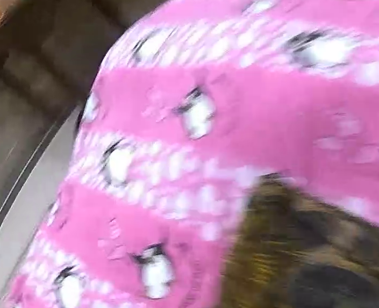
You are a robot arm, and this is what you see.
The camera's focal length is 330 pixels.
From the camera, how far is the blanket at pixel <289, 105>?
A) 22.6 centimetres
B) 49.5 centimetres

A

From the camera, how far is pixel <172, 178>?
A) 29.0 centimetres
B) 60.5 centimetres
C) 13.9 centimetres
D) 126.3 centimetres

A

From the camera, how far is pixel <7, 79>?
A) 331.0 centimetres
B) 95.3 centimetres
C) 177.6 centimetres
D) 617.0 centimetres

C

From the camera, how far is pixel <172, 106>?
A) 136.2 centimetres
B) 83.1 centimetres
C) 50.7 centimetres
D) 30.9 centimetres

D

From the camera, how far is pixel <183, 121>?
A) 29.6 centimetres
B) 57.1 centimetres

A

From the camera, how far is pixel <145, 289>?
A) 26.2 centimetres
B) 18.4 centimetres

A

